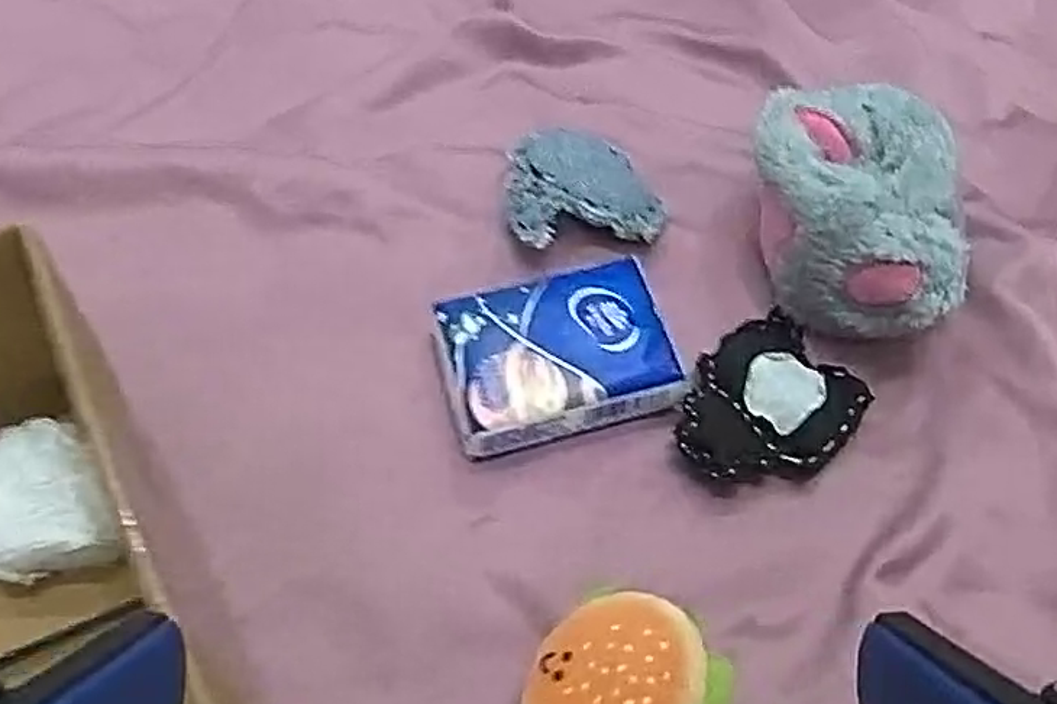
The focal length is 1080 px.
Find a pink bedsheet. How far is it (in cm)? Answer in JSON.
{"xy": [251, 94], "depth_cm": 42.4}
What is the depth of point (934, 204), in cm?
33.6
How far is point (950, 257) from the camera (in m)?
0.330
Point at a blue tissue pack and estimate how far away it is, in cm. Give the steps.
Location: (556, 357)
Edges: (446, 383), (665, 328)
Size in the image = √((665 − 446)² + (383 − 328)²) = 226 px
Actual size ≈ 7.2 cm
Depth = focal length × actual size / size in the image = 1080 × 7.2 / 226 = 34.4 cm
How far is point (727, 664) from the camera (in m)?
0.288
